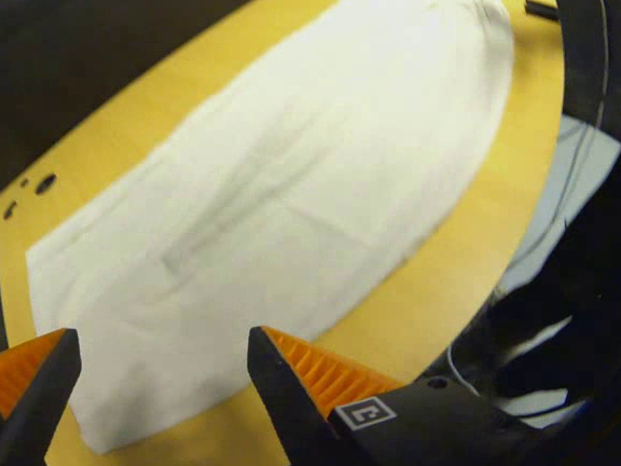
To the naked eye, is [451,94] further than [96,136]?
No

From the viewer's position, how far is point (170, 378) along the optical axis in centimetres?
23.4

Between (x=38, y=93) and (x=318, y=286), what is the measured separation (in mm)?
541

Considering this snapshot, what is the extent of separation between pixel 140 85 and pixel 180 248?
0.433 meters

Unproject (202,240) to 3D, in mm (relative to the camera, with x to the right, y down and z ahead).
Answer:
(-99, 8, 306)

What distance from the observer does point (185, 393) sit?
226 mm

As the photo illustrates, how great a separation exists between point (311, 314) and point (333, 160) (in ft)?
0.519

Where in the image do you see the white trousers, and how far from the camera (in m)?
(291,194), 0.311 m

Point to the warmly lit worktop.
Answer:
(475, 248)

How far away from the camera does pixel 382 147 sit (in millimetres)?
311

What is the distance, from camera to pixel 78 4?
0.336m

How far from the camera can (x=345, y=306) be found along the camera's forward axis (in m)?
0.247

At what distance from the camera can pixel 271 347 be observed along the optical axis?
0.439 feet

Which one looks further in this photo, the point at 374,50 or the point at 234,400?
the point at 374,50

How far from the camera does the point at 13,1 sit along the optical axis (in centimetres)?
24.6

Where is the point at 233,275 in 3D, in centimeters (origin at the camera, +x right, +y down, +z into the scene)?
(-6.2, 4.0, 27.9)

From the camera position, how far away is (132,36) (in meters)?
0.452

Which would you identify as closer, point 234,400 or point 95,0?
point 234,400

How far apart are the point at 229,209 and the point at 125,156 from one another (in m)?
0.226
